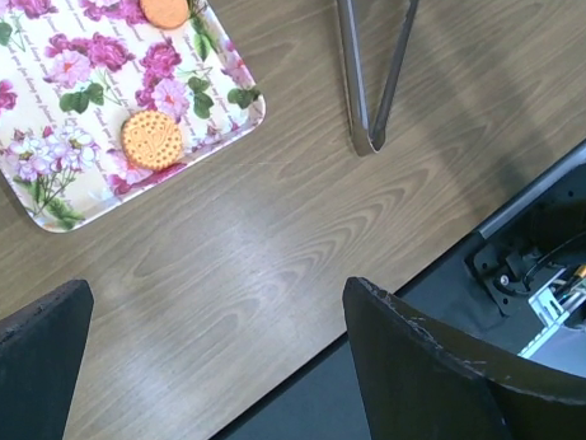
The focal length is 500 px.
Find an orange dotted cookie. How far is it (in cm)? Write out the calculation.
Pixel: (150, 132)
Endpoints: (122, 140), (182, 140)
Span in pixels = 182 - 122 = 60 px
Physical span ≈ 4.8 cm
Depth = focal length × physical span / span in pixels = 500 × 4.8 / 60 = 40.0 cm
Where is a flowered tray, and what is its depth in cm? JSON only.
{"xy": [48, 55], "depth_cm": 39.1}
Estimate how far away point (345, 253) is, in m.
0.447
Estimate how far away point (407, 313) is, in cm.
11.2
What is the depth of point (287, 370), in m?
0.419
